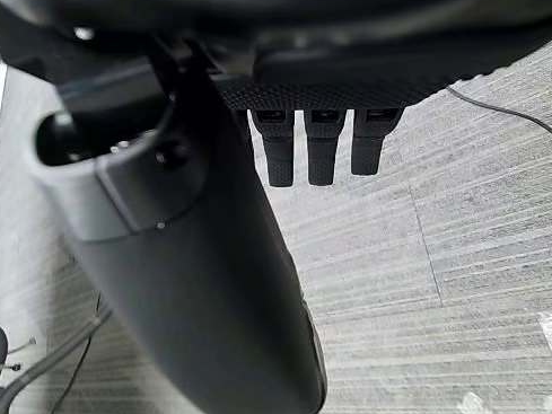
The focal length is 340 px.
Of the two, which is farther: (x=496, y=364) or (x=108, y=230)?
(x=496, y=364)

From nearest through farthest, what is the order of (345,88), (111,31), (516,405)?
(111,31), (345,88), (516,405)

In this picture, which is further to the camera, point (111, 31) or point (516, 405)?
point (516, 405)

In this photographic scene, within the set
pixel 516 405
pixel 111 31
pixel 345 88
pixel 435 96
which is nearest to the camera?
pixel 111 31

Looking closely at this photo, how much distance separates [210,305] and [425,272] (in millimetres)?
641

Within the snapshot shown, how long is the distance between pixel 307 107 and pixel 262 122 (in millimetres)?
36

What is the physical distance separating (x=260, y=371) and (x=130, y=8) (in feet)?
0.23

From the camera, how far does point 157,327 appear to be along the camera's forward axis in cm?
6.3

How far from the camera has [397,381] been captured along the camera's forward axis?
624 millimetres

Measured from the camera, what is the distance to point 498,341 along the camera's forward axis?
1.721 feet

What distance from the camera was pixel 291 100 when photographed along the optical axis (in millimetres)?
82

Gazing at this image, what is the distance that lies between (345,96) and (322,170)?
8.4 cm

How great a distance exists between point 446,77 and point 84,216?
0.212 feet

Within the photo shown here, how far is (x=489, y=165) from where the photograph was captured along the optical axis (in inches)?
22.66

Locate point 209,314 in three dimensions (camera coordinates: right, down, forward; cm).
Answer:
(-1.2, 1.9, 6.3)

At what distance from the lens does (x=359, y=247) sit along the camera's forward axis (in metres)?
0.72

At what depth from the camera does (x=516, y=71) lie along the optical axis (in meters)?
0.57

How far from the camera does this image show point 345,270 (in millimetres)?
739

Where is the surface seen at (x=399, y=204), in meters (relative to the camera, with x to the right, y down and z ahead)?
(0.252, -0.005, 0.678)

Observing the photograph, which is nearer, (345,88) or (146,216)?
(146,216)

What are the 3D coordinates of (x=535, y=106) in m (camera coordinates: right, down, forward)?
(0.445, -0.173, 0.543)

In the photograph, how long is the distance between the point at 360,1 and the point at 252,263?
1.80 inches

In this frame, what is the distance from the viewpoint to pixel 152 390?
45.57 inches
